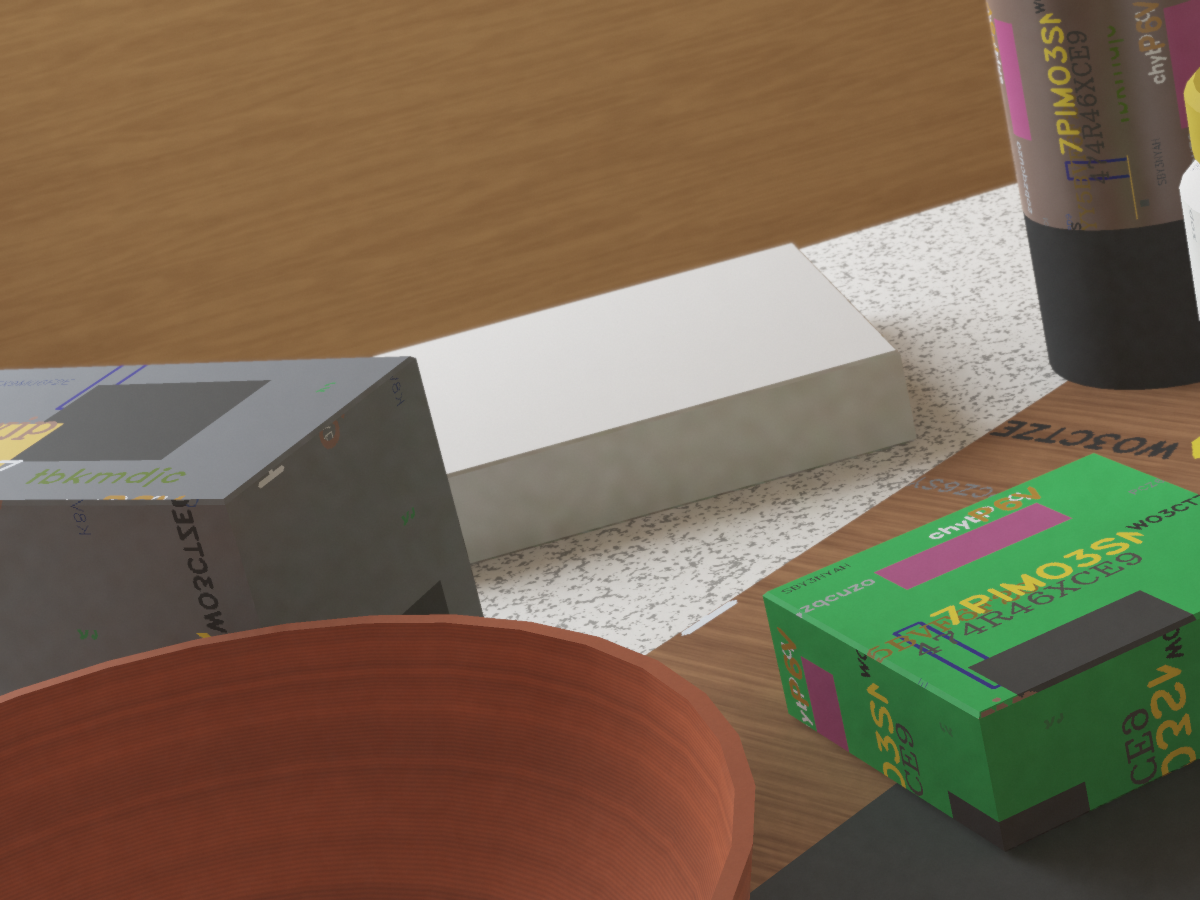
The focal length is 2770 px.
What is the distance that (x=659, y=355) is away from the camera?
0.677 meters

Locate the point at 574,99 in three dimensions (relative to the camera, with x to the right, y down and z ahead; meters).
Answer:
(-0.026, -0.354, 2.803)

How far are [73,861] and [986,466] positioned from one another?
0.240 metres

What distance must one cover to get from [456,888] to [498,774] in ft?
0.066

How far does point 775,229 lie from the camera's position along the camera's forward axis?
289.1 cm

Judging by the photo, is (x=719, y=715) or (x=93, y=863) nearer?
(x=719, y=715)

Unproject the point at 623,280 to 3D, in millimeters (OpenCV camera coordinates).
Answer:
(24, -176, 2874)

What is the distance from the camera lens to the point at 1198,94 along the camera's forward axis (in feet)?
1.656

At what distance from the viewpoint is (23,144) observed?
2.702m

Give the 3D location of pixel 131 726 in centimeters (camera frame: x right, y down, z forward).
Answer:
(-8.2, 4.8, 48.6)

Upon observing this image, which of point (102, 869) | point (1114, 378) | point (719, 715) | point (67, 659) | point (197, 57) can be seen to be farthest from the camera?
point (197, 57)

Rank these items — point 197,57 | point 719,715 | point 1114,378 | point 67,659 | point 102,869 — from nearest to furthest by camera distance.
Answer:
point 719,715 → point 102,869 → point 67,659 → point 1114,378 → point 197,57

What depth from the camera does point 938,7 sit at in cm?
285.3

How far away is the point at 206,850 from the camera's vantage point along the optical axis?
482mm

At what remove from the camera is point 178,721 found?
487mm

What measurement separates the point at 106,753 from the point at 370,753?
4.7cm

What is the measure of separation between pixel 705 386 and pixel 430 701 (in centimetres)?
19.2

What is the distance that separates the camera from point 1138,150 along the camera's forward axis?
0.625 meters

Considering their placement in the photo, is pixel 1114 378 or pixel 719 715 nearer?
pixel 719 715

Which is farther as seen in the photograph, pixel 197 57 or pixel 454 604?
pixel 197 57

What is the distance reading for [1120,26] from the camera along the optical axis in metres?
0.615

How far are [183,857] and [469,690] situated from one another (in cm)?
6.0

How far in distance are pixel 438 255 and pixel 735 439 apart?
219.8 centimetres
